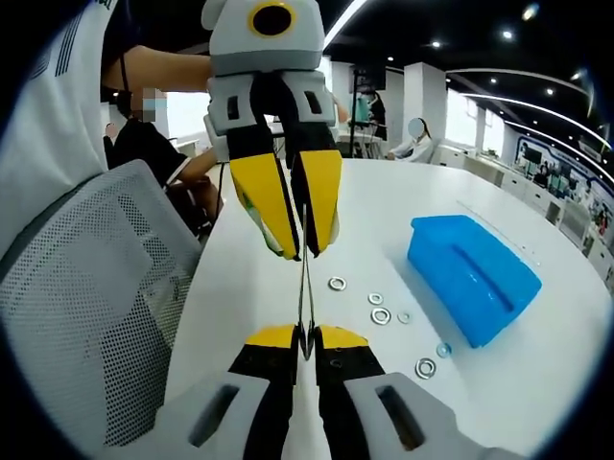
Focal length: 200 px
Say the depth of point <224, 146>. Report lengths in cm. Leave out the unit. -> 8.8
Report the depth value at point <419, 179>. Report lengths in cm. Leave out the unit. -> 57.7
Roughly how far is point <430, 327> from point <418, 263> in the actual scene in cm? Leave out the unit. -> 8.6
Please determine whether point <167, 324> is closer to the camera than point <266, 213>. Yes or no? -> no
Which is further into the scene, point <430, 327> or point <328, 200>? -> point <430, 327>
